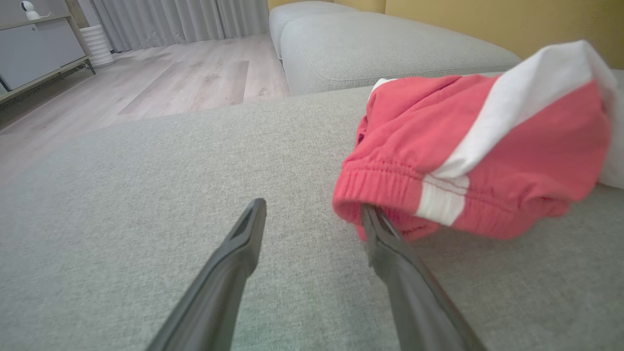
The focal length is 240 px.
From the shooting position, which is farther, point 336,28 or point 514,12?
point 336,28

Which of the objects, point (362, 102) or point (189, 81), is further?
point (189, 81)

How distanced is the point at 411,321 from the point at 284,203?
4.62 inches

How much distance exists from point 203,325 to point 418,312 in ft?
0.174

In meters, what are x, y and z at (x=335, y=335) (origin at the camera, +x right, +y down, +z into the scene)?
(0.011, 0.069, 0.109)

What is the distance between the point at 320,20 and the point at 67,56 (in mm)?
2219

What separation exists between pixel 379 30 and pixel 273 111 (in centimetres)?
64.8

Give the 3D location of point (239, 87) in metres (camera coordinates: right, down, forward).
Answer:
(-0.461, -0.627, 1.506)

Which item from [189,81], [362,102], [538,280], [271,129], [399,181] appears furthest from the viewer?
[189,81]

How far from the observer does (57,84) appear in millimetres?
1968

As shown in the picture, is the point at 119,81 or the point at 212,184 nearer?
the point at 212,184

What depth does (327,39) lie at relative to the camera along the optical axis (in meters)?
0.725

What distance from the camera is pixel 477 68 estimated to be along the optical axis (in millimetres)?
531

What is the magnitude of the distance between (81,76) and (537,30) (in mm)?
3189

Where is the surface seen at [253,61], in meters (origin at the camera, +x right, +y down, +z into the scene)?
(-0.492, -1.064, 2.004)

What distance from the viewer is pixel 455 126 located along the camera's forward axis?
9.6 cm

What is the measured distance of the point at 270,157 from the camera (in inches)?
8.28

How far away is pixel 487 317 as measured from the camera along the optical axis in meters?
0.109

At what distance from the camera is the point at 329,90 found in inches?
21.04

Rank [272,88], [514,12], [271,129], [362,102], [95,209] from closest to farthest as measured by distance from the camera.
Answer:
[95,209]
[271,129]
[362,102]
[514,12]
[272,88]

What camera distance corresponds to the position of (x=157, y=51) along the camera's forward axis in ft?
8.823

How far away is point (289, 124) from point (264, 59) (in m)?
2.086

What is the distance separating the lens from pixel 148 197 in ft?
0.607
